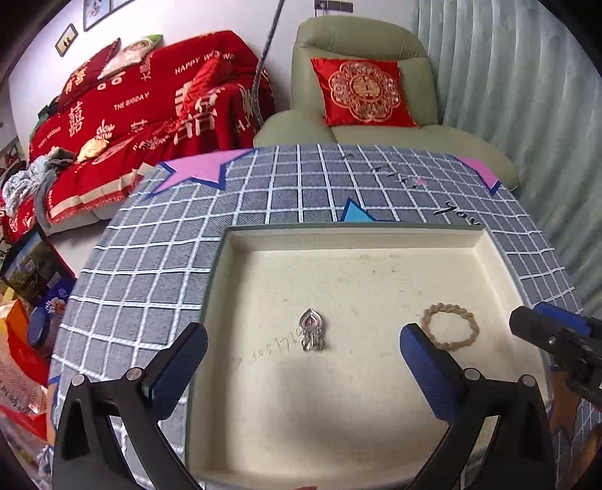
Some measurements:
**What's the physical length of the pink stone? No need to be exact.**
33 millimeters

**Depth of the red cushion from the viewer? No need to be exact.**
757 millimeters

**Give me the range from the camera to the grey checked tablecloth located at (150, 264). No need to be exact.**
227 millimeters

**What's the range from the camera to the red-covered sofa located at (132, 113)? No need to be exact.**
958 millimeters

**Range to the pink stone? No need to be exact.**
168 millimeters

**How far into the scene is the cream felt tray, counting from the camera? No need to be exact.**
220 millimeters

